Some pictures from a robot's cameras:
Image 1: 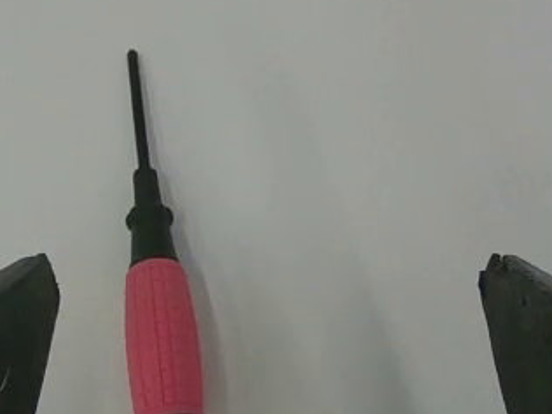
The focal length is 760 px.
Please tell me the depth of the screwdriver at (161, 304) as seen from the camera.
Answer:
230 mm
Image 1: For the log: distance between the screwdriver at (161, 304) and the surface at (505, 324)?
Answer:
122 mm
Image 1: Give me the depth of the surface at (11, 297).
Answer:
124 mm
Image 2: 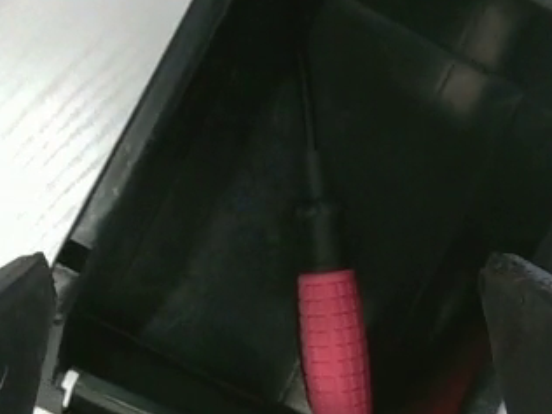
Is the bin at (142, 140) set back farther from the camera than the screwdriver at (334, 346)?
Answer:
nope
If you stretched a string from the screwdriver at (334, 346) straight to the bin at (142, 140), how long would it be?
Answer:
102 mm
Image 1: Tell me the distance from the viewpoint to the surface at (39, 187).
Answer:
275 mm
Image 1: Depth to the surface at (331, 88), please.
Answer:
296 mm
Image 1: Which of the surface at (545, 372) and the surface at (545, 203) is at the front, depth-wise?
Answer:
the surface at (545, 372)
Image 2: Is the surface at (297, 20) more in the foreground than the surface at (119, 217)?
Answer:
nope
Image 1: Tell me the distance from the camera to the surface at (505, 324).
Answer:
136 mm
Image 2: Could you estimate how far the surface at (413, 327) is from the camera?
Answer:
271 mm
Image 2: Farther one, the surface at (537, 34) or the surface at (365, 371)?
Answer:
the surface at (365, 371)
